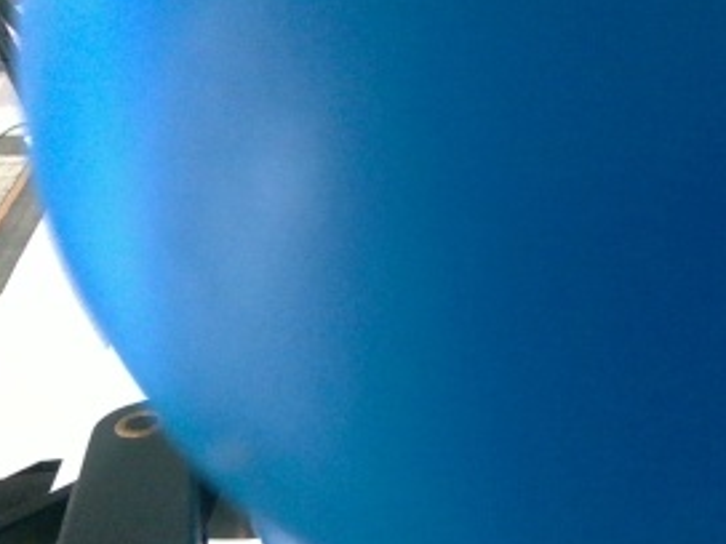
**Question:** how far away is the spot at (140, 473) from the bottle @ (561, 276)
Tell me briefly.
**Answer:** The distance of the bottle @ (561, 276) from the spot at (140, 473) is about 5.8 centimeters.

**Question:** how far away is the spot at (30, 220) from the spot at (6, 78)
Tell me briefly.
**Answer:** The distance of the spot at (6, 78) from the spot at (30, 220) is about 81.9 centimeters.

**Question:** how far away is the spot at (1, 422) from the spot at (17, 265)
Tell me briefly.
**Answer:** The distance of the spot at (17, 265) from the spot at (1, 422) is about 43.6 centimeters.

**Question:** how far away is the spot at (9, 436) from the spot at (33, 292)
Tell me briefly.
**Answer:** The distance of the spot at (33, 292) from the spot at (9, 436) is about 36.8 centimeters.

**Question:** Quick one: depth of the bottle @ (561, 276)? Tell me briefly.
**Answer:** Along the camera's viewing axis, the bottle @ (561, 276) is 4.7 centimeters out.

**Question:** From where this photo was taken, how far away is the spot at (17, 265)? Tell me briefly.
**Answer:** The depth of the spot at (17, 265) is 137.6 centimeters.

